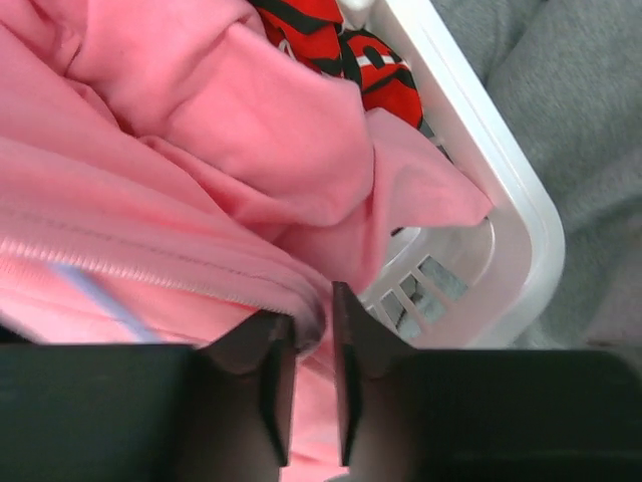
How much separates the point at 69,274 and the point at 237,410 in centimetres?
8.6

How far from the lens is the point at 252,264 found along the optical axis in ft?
0.365

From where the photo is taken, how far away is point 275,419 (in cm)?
7.3

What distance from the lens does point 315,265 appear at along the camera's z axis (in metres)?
0.207

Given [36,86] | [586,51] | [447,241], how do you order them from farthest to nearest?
[447,241] → [586,51] → [36,86]

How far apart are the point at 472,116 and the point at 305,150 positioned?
84 mm

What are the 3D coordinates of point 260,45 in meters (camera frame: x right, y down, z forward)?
(-0.024, -0.076, 0.152)

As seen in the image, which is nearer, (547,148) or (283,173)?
(283,173)

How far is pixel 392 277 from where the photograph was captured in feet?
1.051

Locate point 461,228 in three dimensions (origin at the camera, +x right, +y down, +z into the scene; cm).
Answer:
(9.6, -0.8, 26.9)

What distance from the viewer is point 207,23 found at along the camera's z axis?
0.149m

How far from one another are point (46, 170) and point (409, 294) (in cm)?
24.6

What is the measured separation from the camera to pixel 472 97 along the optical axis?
0.184 m

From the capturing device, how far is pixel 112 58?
16.6cm

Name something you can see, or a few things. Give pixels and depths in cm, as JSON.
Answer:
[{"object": "t-shirt", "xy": [201, 151], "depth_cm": 18.4}]

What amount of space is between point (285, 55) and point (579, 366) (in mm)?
150

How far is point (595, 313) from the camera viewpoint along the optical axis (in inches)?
7.33

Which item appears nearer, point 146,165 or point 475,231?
point 146,165
